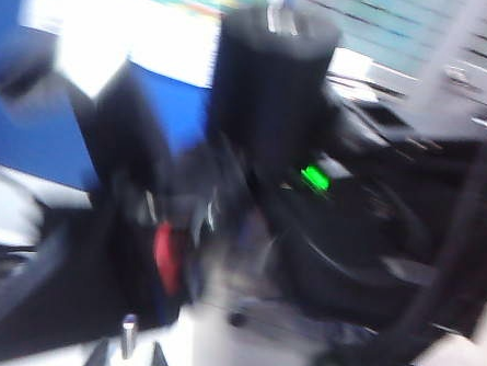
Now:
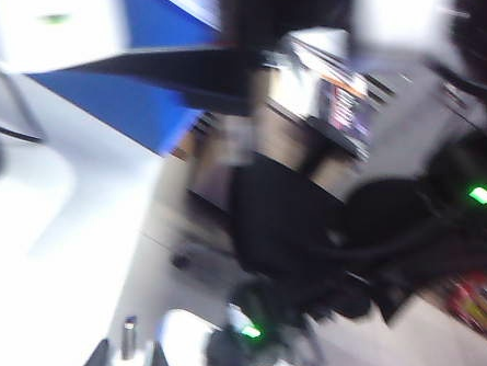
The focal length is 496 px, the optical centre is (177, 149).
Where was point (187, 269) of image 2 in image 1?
[246, 325]
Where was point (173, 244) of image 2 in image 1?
[225, 302]
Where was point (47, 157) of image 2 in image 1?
hidden
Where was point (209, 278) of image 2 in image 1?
[271, 332]
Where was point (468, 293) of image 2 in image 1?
out of view
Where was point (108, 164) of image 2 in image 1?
hidden
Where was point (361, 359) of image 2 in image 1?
out of view
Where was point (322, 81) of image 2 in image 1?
hidden
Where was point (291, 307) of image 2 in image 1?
out of view
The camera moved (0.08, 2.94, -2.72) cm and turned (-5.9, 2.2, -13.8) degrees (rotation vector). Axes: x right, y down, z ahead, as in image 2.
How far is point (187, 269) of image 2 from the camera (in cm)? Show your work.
Match in image 1: (246, 325)
Lens distortion: small
Corrected for the turn = (246, 325) rotated by (5.9, -2.2, 13.8) degrees = (189, 278)
Disparity in y = 278 − 269 = 9 px, too small to triangulate
Depth by eye ≈ 177.1 cm
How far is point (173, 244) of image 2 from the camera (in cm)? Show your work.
Match in image 1: (225, 302)
Lens distortion: small
Corrected for the turn = (225, 302) rotated by (5.9, -2.2, 13.8) degrees = (174, 252)
Disparity in y = 252 − 244 = 8 px, too small to triangulate
Depth by eye ≈ 181.6 cm
